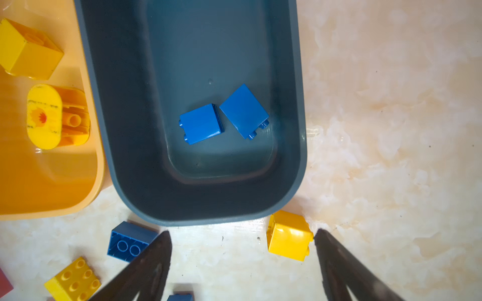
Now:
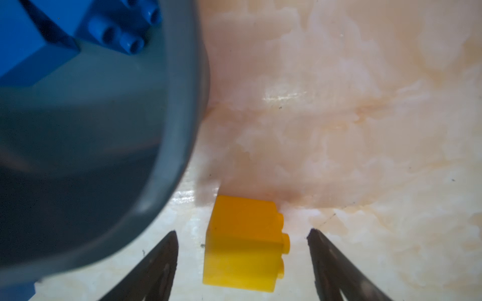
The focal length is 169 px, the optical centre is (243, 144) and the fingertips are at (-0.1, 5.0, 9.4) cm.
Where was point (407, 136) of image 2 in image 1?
[374, 188]
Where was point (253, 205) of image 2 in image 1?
[293, 215]
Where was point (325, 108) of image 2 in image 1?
[333, 170]
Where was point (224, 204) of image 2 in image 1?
[278, 213]
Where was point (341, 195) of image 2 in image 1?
[340, 217]
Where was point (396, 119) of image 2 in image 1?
[368, 179]
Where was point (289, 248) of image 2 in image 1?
[313, 238]
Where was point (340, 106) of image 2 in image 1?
[340, 170]
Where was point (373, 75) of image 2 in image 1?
[356, 157]
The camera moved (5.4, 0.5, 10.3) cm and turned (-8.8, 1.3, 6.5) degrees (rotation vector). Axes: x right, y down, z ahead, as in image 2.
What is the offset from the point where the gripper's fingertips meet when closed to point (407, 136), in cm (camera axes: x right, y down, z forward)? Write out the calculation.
Match in image 1: (374, 188)
Lens distortion: small
With the camera's turn undone = (374, 188) rotated by (8.8, -1.3, -6.5) degrees = (368, 147)
Disparity in x = 368 - 407 = -39 px
Pixels from centre = 368 - 243 = 125 px
Depth = (focal length * move right - pixels from centre * move ahead) / disparity = (169 * 5.4 - 125 * 10.3) / (-39) = (912.6 - 1287.5) / (-39) = -374.9 / (-39) = 9.6 cm
Right of the camera = (x - centre x) * depth / focal length = (407 - 243) * 9.6 / 169 = 9.3 cm
Down from the camera = (y - centre y) * depth / focal length = (136 - 144) * 9.6 / 169 = -0.5 cm
From the fingertips = (right, down, depth) - fingertips = (9.3, -0.5, 9.6) - (-0.1, 5.0, 9.4) = (9.4, -5.5, 0.2) cm
Between the fingers? no
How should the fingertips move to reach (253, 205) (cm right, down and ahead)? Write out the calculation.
Match in image 1: (293, 215)
Lens distortion: small
With the camera's turn undone = (293, 215) rotated by (8.8, -1.3, -6.5) degrees = (292, 180)
Disparity in x = 292 - 253 = 39 px
Pixels from centre = 292 - 243 = 49 px
Depth = (focal length * move right - pixels from centre * move ahead) / disparity = (169 * 5.4 - 49 * 10.3) / 39 = (912.6 - 504.7) / 39 = 407.9 / 39 = 10.5 cm
Right of the camera ≈ 0.6 cm
Down from the camera ≈ 3.5 cm
From the fingertips = (right, down, depth) - fingertips = (0.6, 3.5, 10.5) - (-0.1, 5.0, 9.4) = (0.7, -1.5, 1.1) cm
Between the fingers? no
